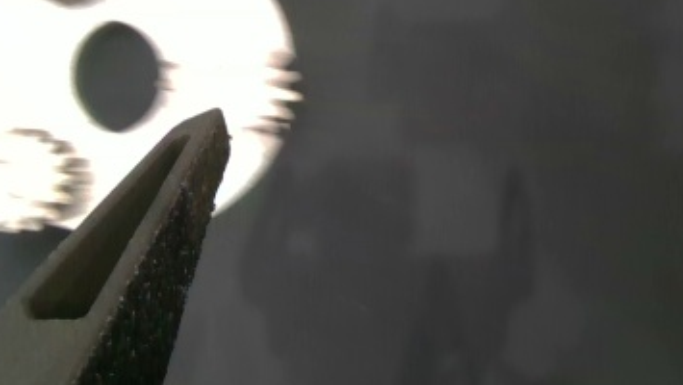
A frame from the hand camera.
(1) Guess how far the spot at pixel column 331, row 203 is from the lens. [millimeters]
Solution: 295 millimetres
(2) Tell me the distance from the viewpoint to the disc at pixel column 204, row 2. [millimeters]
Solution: 288 millimetres
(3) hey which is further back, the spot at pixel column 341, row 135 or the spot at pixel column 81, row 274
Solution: the spot at pixel column 341, row 135
